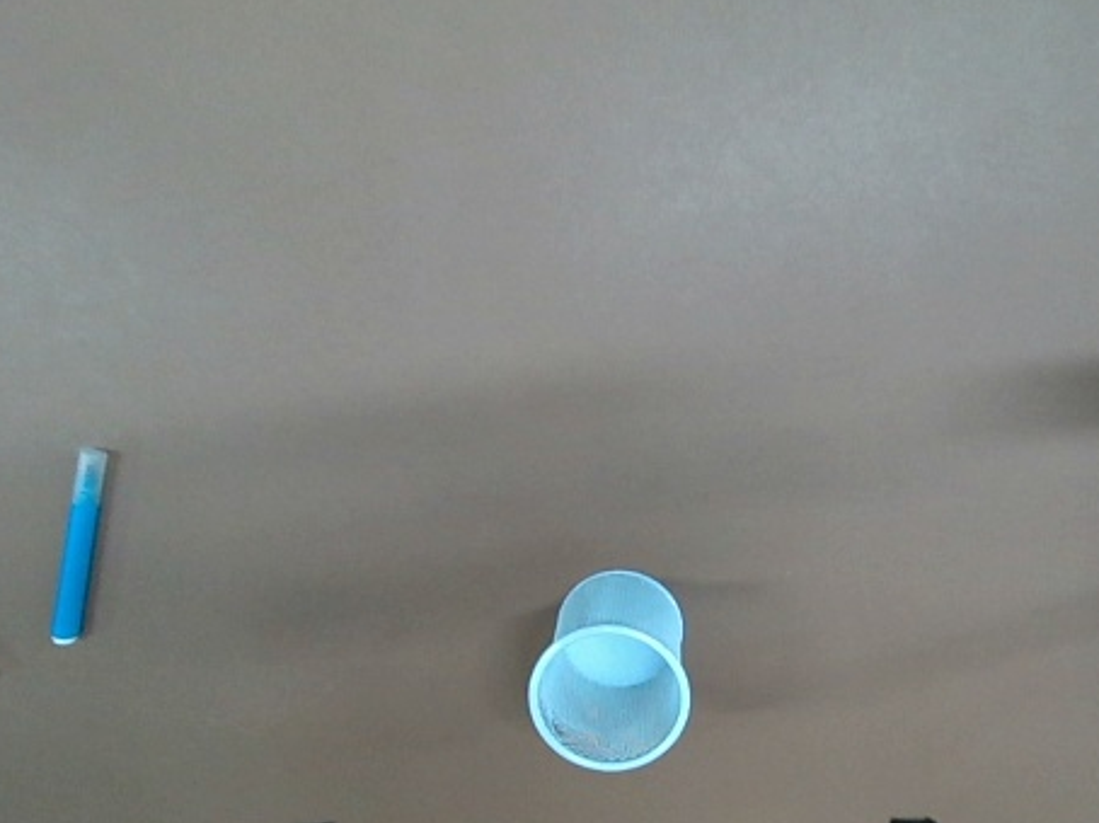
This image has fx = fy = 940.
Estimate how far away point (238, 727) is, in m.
0.64
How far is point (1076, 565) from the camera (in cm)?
60.6
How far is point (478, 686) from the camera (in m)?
0.63
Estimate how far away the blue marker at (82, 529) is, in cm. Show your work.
Actual size ≈ 13.2 cm
Endpoints: (65, 645), (94, 449)
Apparent size = √((94 − 65)² + (645 − 449)²) = 198 px
Distance from the camera = focal length × actual size ÷ apparent size = 940 × 13.2 ÷ 198 = 62.7 cm
